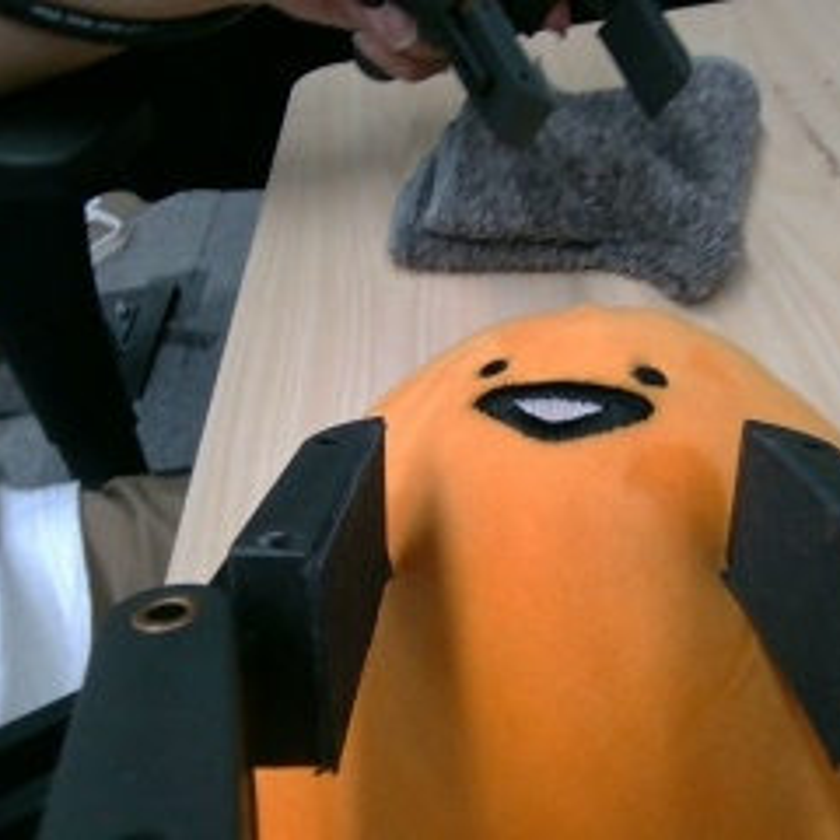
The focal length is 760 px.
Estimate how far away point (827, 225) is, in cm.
30.5
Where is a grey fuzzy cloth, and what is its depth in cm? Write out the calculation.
Location: (617, 201)
Edge pixels: (434, 147), (746, 186)
Span in the image = √((746 − 434)² + (186 − 147)²) = 314 px
Real span ≈ 13.1 cm
Distance from the camera = focal length × real span / span in the image = 760 × 13.1 / 314 = 31.7 cm
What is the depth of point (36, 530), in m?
0.34
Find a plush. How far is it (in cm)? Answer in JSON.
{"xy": [575, 708], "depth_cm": 9.1}
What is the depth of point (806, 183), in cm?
32.6
